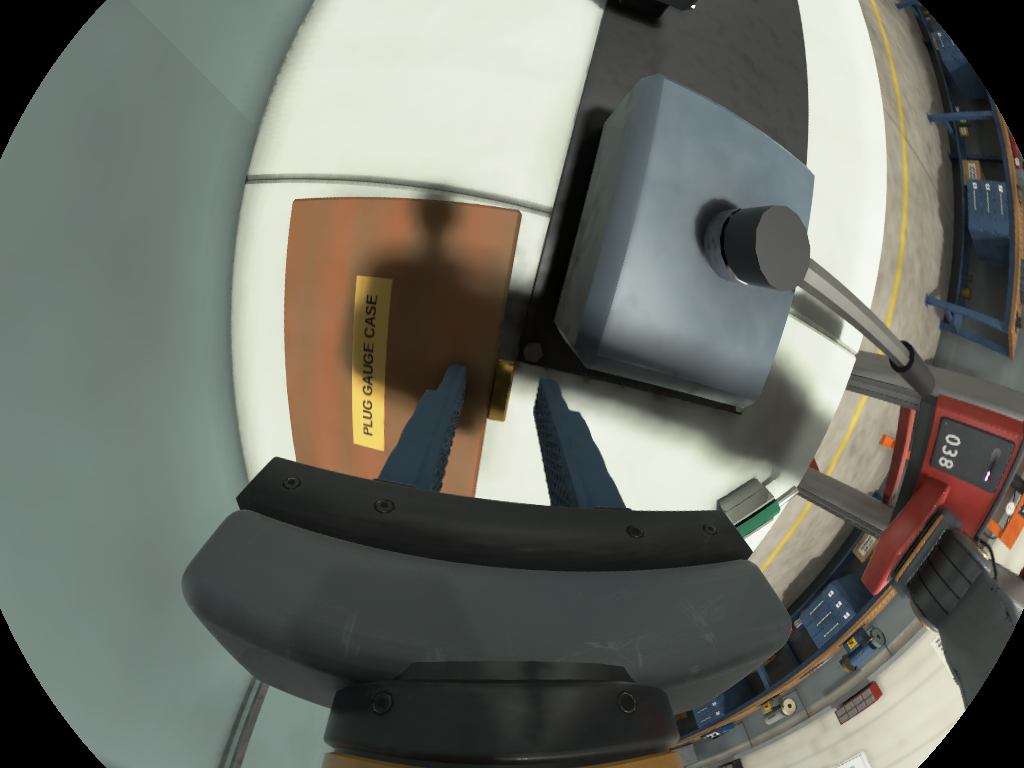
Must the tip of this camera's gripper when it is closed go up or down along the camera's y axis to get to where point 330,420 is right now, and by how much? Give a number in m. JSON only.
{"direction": "down", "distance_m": 0.023}

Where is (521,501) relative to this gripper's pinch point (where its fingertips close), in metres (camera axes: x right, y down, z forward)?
(0.016, 0.113, 0.113)

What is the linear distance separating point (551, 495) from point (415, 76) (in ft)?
1.016

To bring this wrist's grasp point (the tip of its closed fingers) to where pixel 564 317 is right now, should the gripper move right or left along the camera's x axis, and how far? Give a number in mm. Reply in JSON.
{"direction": "right", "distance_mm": 40}

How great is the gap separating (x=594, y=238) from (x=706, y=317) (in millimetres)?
76

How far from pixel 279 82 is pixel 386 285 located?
26.1cm

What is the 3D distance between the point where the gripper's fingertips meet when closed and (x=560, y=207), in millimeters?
141

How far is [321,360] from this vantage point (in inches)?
8.15

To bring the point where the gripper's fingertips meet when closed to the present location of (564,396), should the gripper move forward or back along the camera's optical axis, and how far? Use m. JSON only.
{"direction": "forward", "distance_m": 0.074}

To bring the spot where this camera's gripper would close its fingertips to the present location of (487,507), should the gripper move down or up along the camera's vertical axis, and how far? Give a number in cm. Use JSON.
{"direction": "down", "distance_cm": 2.5}

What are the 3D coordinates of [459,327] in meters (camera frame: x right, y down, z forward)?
(-0.031, -0.033, 0.194)

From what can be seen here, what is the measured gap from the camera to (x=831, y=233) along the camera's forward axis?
0.735 feet

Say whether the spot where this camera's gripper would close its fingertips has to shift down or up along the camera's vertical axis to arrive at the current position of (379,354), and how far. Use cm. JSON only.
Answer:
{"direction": "up", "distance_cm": 2.2}

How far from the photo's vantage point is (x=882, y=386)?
291mm

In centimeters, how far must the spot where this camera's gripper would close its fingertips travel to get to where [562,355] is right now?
7.7

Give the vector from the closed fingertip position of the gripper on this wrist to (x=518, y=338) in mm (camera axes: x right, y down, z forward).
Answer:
(12, -39, 55)

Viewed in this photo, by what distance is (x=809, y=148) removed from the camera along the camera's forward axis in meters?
0.191

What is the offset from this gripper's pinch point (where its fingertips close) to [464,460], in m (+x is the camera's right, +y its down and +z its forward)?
(-0.026, 0.049, 0.017)

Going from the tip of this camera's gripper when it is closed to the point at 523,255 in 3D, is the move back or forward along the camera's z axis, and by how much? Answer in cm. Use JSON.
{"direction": "forward", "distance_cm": 3.2}

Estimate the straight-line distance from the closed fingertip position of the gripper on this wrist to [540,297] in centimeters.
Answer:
8.3
